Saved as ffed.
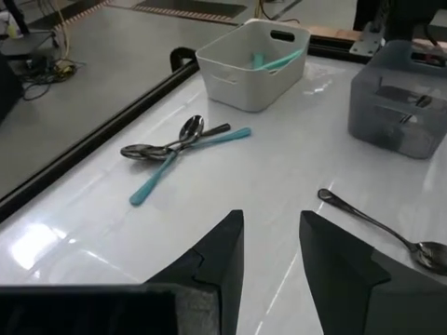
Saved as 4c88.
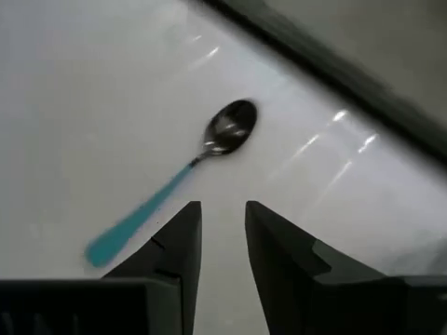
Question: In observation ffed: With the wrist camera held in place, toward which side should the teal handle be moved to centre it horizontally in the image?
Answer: Right.

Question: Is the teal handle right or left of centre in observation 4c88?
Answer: Left.

